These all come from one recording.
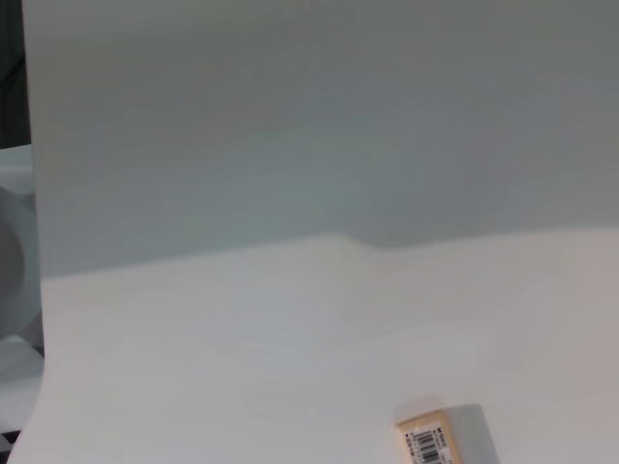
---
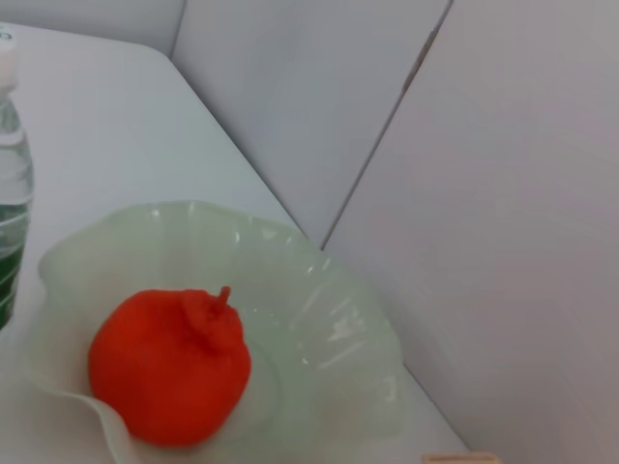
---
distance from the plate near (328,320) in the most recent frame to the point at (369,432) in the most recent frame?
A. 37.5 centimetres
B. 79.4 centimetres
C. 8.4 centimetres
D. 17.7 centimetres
C
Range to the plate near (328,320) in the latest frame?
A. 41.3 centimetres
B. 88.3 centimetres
A
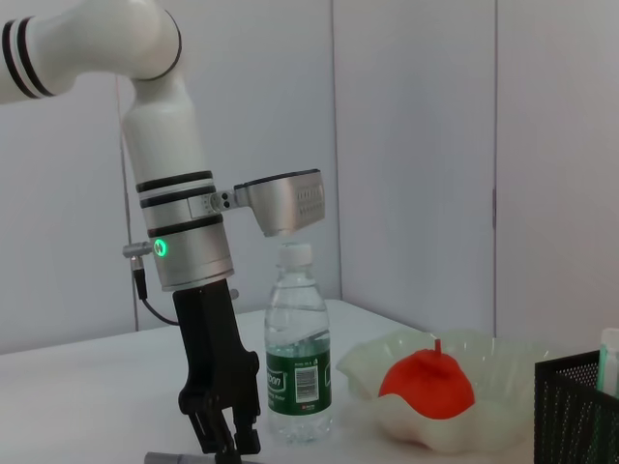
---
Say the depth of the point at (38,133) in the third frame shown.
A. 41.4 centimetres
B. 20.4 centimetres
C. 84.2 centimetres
C
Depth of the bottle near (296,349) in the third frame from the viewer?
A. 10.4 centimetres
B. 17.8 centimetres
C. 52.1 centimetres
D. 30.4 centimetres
C
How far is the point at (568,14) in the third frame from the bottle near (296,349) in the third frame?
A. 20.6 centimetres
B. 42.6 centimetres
B
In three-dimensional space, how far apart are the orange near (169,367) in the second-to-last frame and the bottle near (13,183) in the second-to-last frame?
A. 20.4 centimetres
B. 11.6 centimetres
B
